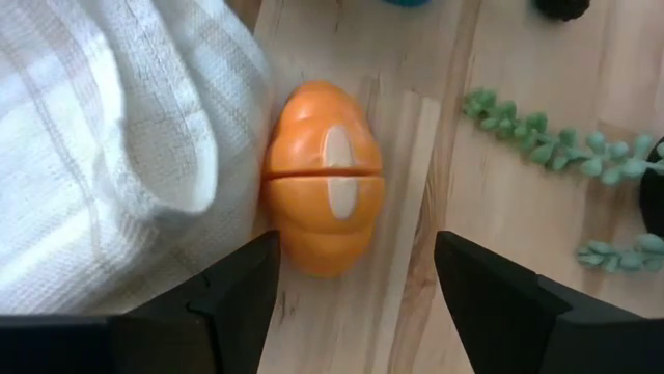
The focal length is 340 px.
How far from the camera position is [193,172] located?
8.4 cm

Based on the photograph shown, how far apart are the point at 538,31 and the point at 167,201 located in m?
0.189

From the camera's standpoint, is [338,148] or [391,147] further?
[391,147]

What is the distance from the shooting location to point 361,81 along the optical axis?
0.475 feet

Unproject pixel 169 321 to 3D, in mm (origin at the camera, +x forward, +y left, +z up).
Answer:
(45, 22, -18)

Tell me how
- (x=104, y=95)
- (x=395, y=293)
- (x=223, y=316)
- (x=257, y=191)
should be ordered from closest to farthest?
(x=223, y=316)
(x=104, y=95)
(x=257, y=191)
(x=395, y=293)

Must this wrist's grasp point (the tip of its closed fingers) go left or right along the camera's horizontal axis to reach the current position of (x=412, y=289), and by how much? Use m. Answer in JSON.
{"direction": "right", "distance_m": 0.025}

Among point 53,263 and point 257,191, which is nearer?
point 53,263

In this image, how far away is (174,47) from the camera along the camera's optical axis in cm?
9.8

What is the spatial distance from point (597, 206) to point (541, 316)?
0.155m

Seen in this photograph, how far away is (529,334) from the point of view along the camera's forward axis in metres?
0.065

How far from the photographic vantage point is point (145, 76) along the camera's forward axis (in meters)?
0.094

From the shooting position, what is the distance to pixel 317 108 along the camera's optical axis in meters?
0.113

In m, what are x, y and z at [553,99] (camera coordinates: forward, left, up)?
(0.171, -0.113, 0.047)

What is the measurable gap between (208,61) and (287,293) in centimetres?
9.0

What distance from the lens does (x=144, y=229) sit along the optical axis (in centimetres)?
7.7

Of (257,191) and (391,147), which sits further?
(391,147)

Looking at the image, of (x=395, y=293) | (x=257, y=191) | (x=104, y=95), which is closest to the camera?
(x=104, y=95)

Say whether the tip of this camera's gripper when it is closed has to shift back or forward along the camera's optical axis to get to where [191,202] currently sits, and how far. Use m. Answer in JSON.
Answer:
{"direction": "back", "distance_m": 0.028}

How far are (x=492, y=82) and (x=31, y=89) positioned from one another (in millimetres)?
176

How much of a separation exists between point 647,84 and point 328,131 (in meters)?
0.199

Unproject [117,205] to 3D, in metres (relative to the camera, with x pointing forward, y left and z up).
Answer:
(0.077, 0.050, -0.003)

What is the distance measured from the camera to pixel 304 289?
0.450ft

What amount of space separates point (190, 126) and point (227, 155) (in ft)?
0.042

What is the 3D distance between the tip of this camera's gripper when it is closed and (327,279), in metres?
0.038

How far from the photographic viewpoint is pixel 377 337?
14.5 cm

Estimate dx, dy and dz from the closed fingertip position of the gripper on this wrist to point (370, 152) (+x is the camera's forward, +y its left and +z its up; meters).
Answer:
(0.005, -0.002, 0.032)
